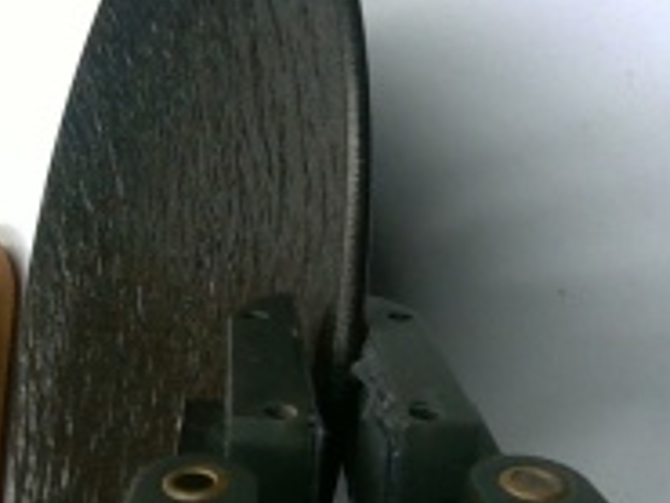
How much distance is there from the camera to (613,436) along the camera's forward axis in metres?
0.149

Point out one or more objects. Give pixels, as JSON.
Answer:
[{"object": "plate", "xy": [211, 186]}]

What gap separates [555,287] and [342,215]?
7.7 cm

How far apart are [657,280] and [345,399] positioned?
86mm

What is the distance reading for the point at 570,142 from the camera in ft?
0.565

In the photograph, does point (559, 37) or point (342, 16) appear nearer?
point (342, 16)

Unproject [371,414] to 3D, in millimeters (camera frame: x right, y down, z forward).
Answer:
(4, 17, 83)

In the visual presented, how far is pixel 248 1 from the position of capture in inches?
6.34

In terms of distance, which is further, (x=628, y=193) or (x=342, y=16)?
(x=628, y=193)

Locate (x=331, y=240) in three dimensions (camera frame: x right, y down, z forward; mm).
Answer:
(-1, -1, 104)

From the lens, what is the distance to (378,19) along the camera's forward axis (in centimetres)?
21.4

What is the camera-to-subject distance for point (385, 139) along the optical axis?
0.661 feet

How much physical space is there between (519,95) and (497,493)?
0.128 m

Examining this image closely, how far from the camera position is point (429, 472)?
76mm

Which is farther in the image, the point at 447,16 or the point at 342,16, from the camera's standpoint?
the point at 447,16

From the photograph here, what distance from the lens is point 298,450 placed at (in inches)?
2.99

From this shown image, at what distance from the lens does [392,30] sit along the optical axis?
0.209 metres

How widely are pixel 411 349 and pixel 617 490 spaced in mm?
76
